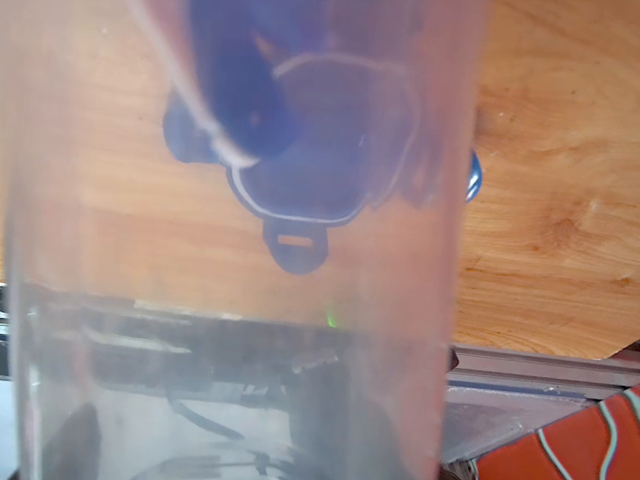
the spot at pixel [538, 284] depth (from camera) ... 11.0 in
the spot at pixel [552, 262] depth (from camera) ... 10.4 in
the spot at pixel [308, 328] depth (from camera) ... 7.6 in
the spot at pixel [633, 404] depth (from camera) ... 17.4 in
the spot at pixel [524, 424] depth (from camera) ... 19.8 in
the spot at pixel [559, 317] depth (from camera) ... 12.5 in
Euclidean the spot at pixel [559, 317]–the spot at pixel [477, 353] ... 2.3 in
